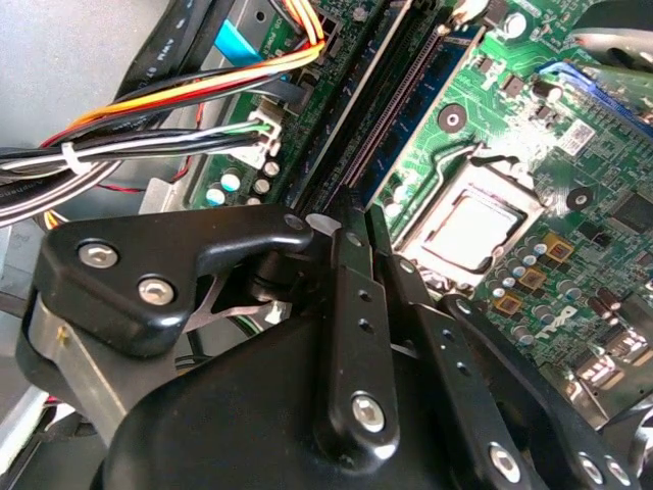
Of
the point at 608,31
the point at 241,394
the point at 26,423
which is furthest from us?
the point at 26,423

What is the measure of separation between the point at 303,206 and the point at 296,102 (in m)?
0.052

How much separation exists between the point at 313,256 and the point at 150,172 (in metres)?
0.109

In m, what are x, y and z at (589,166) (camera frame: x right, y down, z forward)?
(0.116, -0.033, 0.177)

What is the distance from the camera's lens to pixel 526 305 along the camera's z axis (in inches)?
8.50

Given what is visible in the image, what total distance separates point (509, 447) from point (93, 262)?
8.1cm

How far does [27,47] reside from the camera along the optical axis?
16.4 cm

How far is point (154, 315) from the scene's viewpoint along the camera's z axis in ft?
0.225

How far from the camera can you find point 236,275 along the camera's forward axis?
0.113 m

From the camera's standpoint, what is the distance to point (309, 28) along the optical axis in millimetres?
118

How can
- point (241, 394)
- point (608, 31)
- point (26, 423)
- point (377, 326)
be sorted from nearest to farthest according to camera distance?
point (241, 394), point (377, 326), point (608, 31), point (26, 423)

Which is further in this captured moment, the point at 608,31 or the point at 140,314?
the point at 608,31

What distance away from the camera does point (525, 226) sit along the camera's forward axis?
18.6 cm

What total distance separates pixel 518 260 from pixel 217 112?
6.14 inches

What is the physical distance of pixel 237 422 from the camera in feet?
0.204

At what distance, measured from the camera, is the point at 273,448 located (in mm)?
61

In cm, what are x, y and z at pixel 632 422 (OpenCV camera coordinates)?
(14.0, 8.2, 18.2)

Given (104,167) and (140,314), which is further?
(104,167)

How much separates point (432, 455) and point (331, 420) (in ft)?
0.071

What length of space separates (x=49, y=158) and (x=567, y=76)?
17.3cm

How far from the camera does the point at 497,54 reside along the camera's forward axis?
6.01 inches

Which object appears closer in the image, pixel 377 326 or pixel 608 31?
pixel 377 326

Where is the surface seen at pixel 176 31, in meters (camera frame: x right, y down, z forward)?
(-0.037, -0.053, 0.100)
